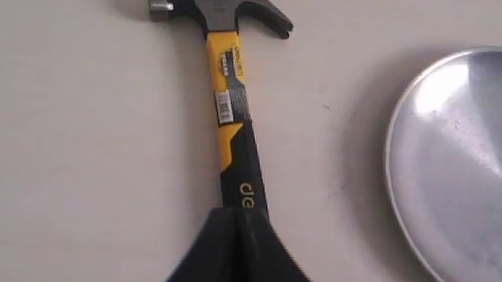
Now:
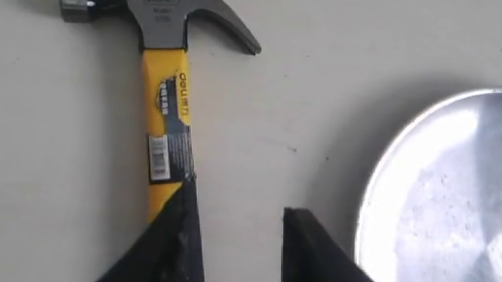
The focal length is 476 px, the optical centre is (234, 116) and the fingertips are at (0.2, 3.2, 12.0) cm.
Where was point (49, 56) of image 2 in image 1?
[140, 48]
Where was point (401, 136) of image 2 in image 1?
[408, 86]
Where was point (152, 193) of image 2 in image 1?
[221, 134]
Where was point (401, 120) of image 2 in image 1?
[408, 80]
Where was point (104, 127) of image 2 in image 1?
[181, 99]
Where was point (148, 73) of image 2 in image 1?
[212, 48]
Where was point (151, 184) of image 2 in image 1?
[220, 127]
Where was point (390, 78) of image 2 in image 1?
[394, 50]
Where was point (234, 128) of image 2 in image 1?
[278, 95]
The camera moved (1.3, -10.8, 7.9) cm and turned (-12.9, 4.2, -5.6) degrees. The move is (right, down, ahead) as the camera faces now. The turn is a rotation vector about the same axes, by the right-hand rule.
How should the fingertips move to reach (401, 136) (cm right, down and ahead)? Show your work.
Same point in image 1: (408, 86)
Lens distortion: small
Corrected for the turn = (408, 86) rotated by (12.9, -4.2, 5.6) degrees = (382, -7)
Parallax in y = -7 - 136 = -143 px
Pixels from centre = -7 - 116 = -123 px
Depth = (focal length · move down - pixels from centre · move ahead) / parallax = (476 · (-10.8) - (-123) · 7.9) / (-143) = (-5140.8 - (-971.7)) / (-143) = -4169.1 / (-143) = 29.2 cm
Right of the camera = (x - centre x) · depth / focal length = (401 - 234) · 29.2 / 476 = 10.2 cm
Down from the camera = (y - centre y) · depth / focal length = (136 - 116) · 29.2 / 476 = 1.2 cm
From the fingertips = (right, down, depth) - fingertips = (10.2, 1.2, 29.2) - (0.2, 3.2, 12.0) = (10.0, -2.0, 17.2) cm
Between the fingers? no
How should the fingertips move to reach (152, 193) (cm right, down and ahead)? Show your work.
Same point in image 1: (221, 134)
Lens distortion: small
Corrected for the turn = (221, 134) rotated by (12.9, -4.2, 5.6) degrees = (189, 23)
Parallax in y = 23 - 193 = -170 px
Pixels from centre = 23 - 116 = -93 px
Depth = (focal length · move down - pixels from centre · move ahead) / parallax = (476 · (-10.8) - (-93) · 7.9) / (-170) = (-5140.8 - (-734.7)) / (-170) = -4406.1 / (-170) = 25.9 cm
Right of the camera = (x - centre x) · depth / focal length = (152 - 234) · 25.9 / 476 = -4.5 cm
Down from the camera = (y - centre y) · depth / focal length = (193 - 116) · 25.9 / 476 = 4.2 cm
From the fingertips = (right, down, depth) - fingertips = (-4.5, 4.2, 25.9) - (0.2, 3.2, 12.0) = (-4.7, 1.0, 13.9) cm
Between the fingers? no
